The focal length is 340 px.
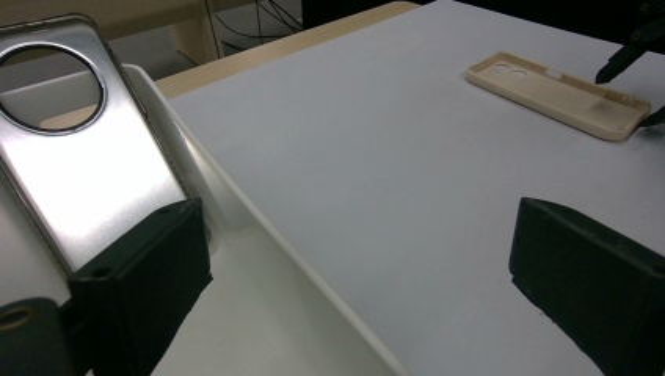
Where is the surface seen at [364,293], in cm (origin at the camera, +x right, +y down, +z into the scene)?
(2.0, 6.5, 20.9)

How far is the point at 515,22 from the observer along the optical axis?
0.517 metres

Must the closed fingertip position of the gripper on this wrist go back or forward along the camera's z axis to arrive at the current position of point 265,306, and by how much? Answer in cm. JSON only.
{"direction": "forward", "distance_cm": 8.7}

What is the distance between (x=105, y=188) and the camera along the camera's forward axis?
0.208 metres

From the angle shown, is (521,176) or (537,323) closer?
(537,323)

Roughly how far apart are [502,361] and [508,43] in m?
0.436

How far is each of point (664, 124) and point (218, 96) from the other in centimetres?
45.5

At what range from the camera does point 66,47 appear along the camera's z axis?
0.675 feet

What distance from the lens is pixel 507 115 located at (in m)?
0.347

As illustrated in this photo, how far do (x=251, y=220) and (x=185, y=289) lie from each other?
0.183 ft

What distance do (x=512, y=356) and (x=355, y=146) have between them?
199 mm

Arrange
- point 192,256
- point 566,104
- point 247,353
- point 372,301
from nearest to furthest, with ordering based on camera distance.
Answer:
1. point 192,256
2. point 247,353
3. point 372,301
4. point 566,104

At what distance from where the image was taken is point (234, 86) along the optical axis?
15.37 inches

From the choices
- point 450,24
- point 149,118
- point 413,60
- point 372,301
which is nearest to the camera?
point 372,301

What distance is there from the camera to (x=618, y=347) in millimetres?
62

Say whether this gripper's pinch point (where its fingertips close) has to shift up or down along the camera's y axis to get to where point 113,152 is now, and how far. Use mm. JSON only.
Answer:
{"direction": "up", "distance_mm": 30}

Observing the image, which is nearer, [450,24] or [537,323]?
[537,323]

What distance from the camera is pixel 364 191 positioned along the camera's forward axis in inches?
10.69

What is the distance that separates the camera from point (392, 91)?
1.252 feet

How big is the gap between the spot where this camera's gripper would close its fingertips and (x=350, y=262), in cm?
11.9

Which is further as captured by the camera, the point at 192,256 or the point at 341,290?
the point at 341,290

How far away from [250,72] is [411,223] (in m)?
0.285

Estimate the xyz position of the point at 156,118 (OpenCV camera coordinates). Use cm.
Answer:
(-11.5, -4.6, 22.2)

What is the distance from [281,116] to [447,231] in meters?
0.199

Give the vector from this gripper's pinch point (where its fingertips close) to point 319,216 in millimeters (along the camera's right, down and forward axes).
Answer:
(-19, 14, 139)

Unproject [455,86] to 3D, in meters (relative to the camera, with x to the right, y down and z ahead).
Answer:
(0.141, -0.116, 0.388)

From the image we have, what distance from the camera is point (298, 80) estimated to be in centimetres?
40.0
